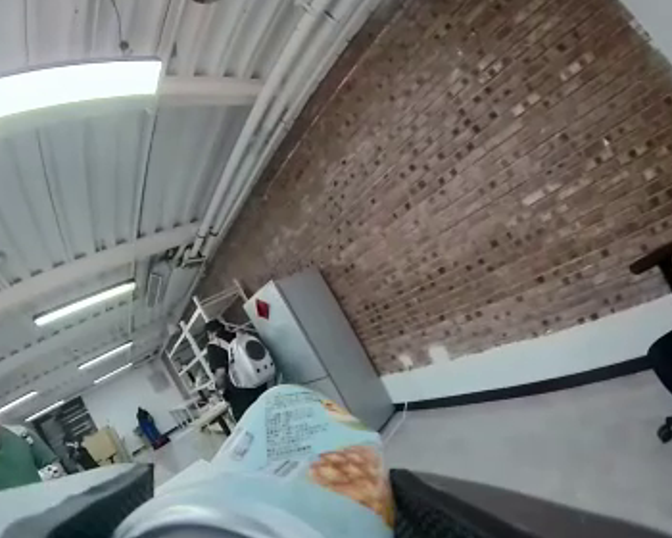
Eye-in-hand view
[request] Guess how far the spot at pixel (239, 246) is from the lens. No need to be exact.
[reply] 3.2 m
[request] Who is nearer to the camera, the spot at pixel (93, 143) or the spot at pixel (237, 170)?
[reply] the spot at pixel (93, 143)
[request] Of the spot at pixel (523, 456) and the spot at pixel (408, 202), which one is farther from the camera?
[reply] the spot at pixel (408, 202)
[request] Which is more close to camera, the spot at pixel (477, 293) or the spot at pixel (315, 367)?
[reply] the spot at pixel (477, 293)
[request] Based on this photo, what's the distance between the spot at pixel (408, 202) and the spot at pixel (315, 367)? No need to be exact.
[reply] 1.3 m
